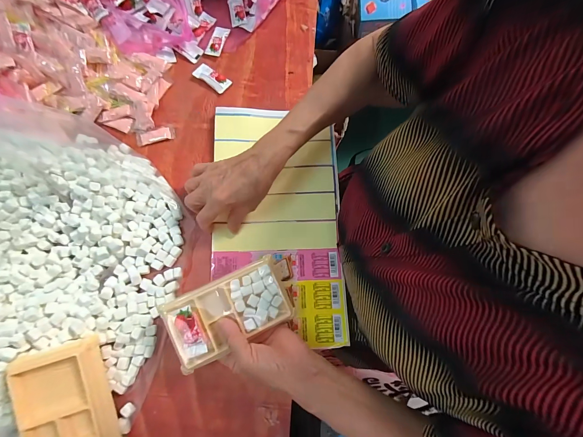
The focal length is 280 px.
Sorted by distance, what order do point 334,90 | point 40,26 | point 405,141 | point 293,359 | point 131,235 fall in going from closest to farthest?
point 405,141, point 293,359, point 334,90, point 131,235, point 40,26

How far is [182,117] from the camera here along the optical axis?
415 millimetres

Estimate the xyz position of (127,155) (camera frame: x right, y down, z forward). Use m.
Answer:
(-0.231, -0.088, 0.389)

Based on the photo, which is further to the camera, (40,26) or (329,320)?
(40,26)

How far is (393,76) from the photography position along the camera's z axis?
30.6 cm

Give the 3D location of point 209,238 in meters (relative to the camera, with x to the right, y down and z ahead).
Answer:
(-0.111, 0.027, 0.372)

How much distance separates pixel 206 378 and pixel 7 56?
1.674 feet

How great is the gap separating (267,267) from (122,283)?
18.8 centimetres

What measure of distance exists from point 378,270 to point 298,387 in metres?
0.137

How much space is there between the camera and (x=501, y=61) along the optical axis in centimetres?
17.8

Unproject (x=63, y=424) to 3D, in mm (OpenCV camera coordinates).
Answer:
(-240, 218, 291)

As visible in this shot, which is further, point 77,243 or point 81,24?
point 81,24

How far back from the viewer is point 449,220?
8.43 inches

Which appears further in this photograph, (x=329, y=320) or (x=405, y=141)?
(x=329, y=320)

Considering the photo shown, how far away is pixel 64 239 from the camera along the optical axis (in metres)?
0.363

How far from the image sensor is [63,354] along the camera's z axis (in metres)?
0.291

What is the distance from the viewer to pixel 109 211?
1.181ft

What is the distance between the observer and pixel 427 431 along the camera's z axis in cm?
24.1

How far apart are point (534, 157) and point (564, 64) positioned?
0.050 meters

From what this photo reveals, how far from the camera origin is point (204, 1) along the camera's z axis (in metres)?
0.458

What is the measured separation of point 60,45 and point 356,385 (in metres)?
0.592

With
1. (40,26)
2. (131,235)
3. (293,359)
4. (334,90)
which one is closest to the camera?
(293,359)

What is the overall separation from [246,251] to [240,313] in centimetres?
8.6
